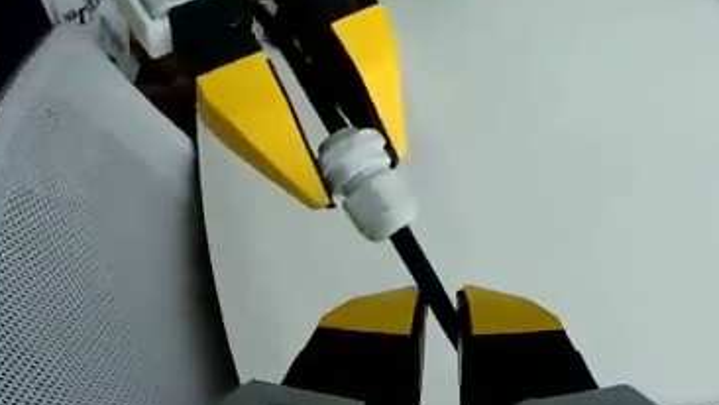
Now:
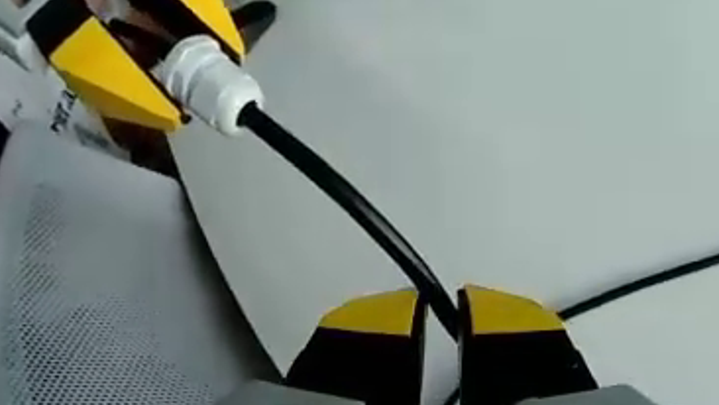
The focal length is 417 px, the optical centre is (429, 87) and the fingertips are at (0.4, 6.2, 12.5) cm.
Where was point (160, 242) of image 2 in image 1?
[156, 201]
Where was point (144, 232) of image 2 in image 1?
[146, 186]
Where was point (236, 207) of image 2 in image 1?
[247, 203]
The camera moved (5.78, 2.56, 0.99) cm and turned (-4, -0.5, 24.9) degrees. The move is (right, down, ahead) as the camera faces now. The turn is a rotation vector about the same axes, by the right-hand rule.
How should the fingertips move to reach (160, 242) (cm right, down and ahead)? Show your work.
Match in image 1: (156, 201)
Lens distortion: too large to triangulate
Depth by eye ≈ 26.1 cm
Right of the camera ≈ -21.1 cm
Down from the camera ≈ 12.2 cm
Offset = (right, down, depth) - fingertips = (-21.1, 12.2, 26.1) - (0.4, 6.2, 12.5) = (-21.5, 6.0, 13.6) cm
Is that point where the fingertips would close? no
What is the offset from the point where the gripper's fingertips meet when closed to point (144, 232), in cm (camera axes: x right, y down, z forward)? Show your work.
Match in image 1: (146, 186)
Lens distortion: too large to triangulate
Depth by eye ≈ 25.5 cm
Right of the camera ≈ -22.2 cm
Down from the camera ≈ 11.4 cm
Offset = (right, down, depth) - fingertips = (-22.2, 11.4, 25.5) - (0.4, 6.2, 12.5) = (-22.6, 5.2, 13.0) cm
Is that point where the fingertips would close? no
